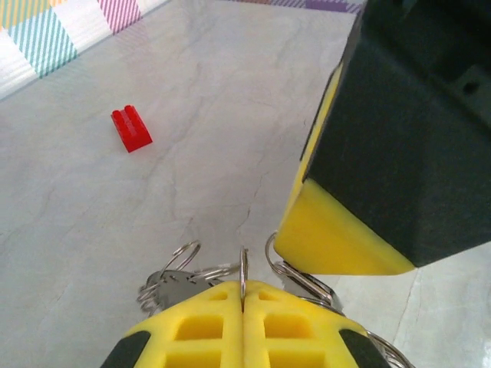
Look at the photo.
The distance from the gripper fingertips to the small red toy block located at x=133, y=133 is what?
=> 0.305 m.
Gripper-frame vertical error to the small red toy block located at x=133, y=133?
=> 0.028 m down.
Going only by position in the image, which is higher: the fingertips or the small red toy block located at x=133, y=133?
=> The small red toy block located at x=133, y=133.
